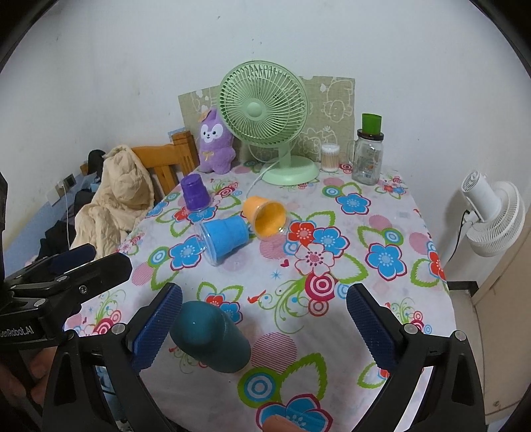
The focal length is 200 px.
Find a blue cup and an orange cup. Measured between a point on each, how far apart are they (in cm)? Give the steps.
Blue cup: pixel (203, 332), depth ≈ 15.0 cm
Orange cup: pixel (266, 216), depth ≈ 39.6 cm
Offset across the image ≈ 12.1 cm
Depth offset = 39.6 - 15.0 = 24.6 cm
Total distance = sqrt(offset across the image^2 + depth offset^2) = sqrt(12.1^2 + 24.6^2) = 27.4 cm
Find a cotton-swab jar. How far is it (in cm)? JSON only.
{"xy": [329, 150], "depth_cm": 52.8}
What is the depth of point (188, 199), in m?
0.465
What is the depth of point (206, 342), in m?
0.145
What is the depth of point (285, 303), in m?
0.278
